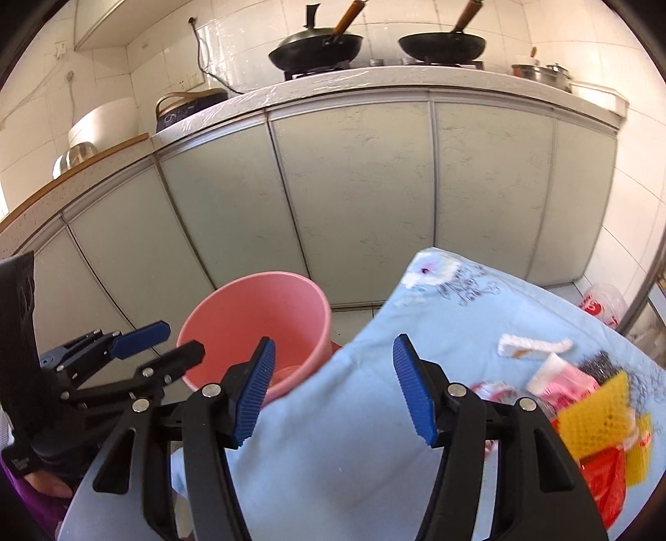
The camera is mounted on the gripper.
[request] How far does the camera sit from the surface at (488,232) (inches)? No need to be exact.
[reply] 27 inches
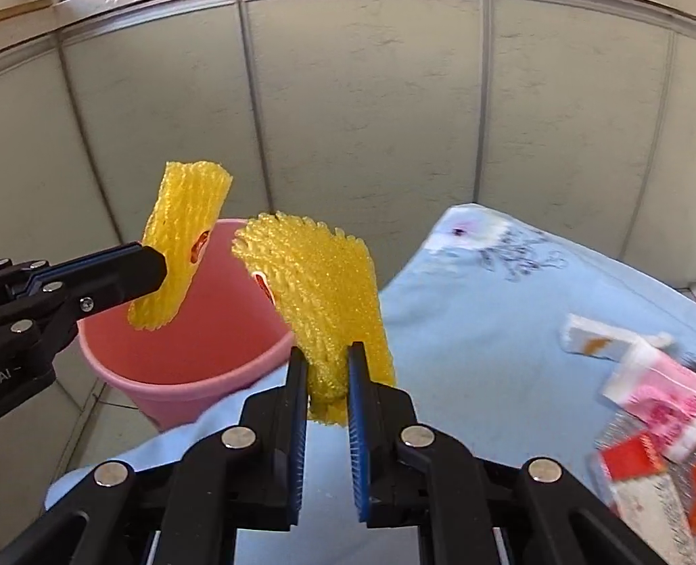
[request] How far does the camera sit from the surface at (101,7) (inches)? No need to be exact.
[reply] 20 inches
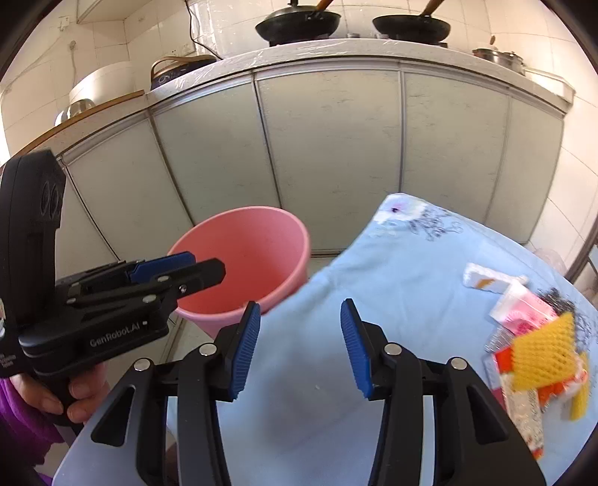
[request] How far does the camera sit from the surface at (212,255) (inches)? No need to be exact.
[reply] 16 inches
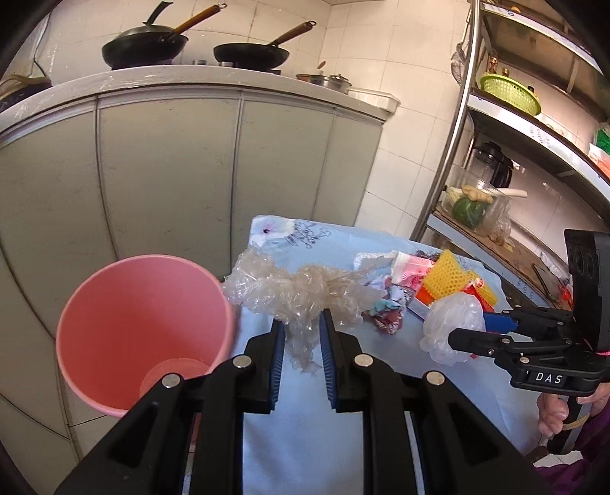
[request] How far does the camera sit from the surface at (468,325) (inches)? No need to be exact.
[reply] 6 inches
